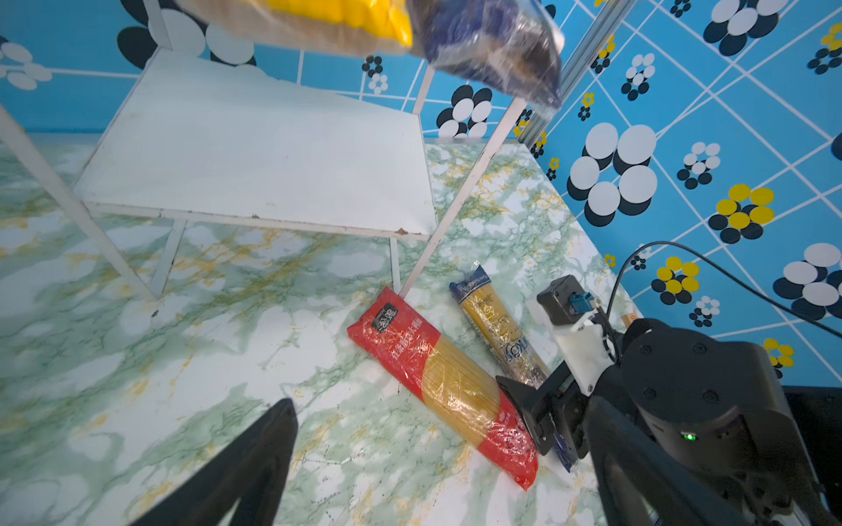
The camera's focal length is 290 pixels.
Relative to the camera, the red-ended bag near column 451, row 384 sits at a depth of 15 inches.
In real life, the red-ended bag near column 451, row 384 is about 11 inches long.
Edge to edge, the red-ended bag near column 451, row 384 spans 3 inches.
